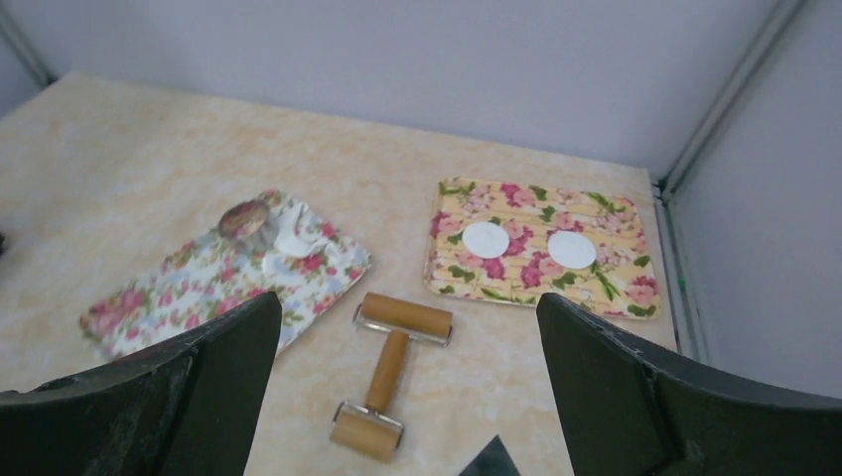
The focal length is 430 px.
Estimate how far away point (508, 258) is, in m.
0.58
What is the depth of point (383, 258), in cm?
57.8
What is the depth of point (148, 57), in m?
0.78
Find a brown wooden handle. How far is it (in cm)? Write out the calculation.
Position in the image: (390, 364)
Edge pixels: (375, 410), (400, 331)
Span in the image = √((400 − 375)² + (410 − 331)²) = 83 px
Actual span ≈ 8.7 cm
Depth = focal length × actual span / span in the image = 430 × 8.7 / 83 = 45.1 cm
